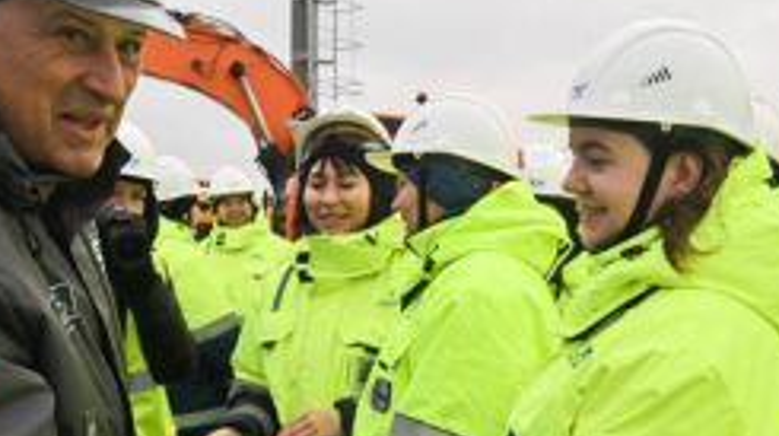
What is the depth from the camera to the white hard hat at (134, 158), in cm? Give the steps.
Edges: (133, 122), (136, 182)
Physical size across the view ≈ 29.4 cm
Size in the image = √((136 - 133)² + (182 - 122)²) = 60 px
Focal length ≈ 1100 px
Depth = focal length × physical size / size in the image = 1100 × 29.4 / 60 = 539.0 cm
